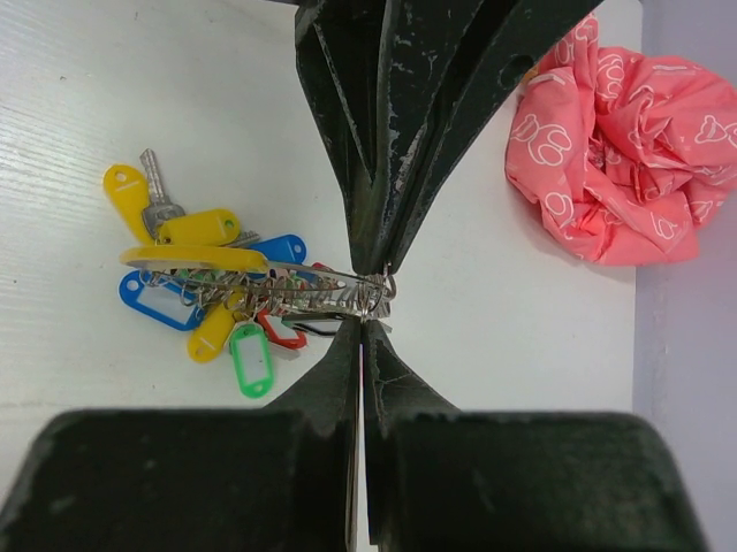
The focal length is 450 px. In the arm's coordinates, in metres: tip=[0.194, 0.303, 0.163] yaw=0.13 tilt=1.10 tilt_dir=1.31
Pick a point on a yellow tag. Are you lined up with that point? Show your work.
Yellow tag: pixel (123, 183)
Going straight down, the gripper lands at: (215, 322)
Gap right in the picture ≈ -0.051 m
Gap up in the picture ≈ 0.077 m
Picture right, in the arm's axes = (cos(yaw), sin(yaw)) = (cos(0.13), sin(0.13)) = (0.992, 0.130)
Picture up, in the arm's axes = (-sin(yaw), cos(yaw)) = (-0.130, 0.992)
Move = gap right × picture right + gap up × picture up = -0.051 × (0.992, 0.130) + 0.077 × (-0.130, 0.992) = (-0.061, 0.070) m
Goal = tip + move = (0.194, 0.303) + (-0.061, 0.070) = (0.133, 0.373) m
Length of the move = √((-0.061)² + 0.070²) = 0.093 m
Lined up (within 0.02 m)? 0.093 ≥ 0.02, so no
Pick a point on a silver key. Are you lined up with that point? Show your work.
Silver key: pixel (162, 209)
Going straight down, the gripper lands at: (215, 322)
Gap right in the picture ≈ -0.031 m
Gap up in the picture ≈ 0.065 m
Picture right, in the arm's axes = (cos(yaw), sin(yaw)) = (cos(0.13), sin(0.13)) = (0.992, 0.130)
Picture up, in the arm's axes = (-sin(yaw), cos(yaw)) = (-0.130, 0.992)
Move = gap right × picture right + gap up × picture up = -0.031 × (0.992, 0.130) + 0.065 × (-0.130, 0.992) = (-0.039, 0.060) m
Goal = tip + move = (0.194, 0.303) + (-0.039, 0.060) = (0.155, 0.363) m
Length of the move = √((-0.039)² + 0.060²) = 0.072 m
Lined up (within 0.02 m)? 0.072 ≥ 0.02, so no
